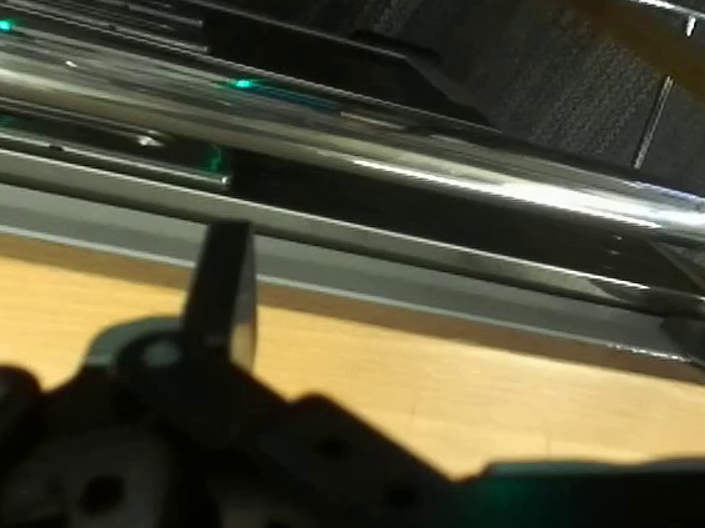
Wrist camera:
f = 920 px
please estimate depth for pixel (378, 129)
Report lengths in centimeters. It's roughly 31.3 cm from the lens.
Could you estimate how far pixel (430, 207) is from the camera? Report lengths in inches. Around 13.5 in.
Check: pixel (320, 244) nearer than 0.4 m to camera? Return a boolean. true
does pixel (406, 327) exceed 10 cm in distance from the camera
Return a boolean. true
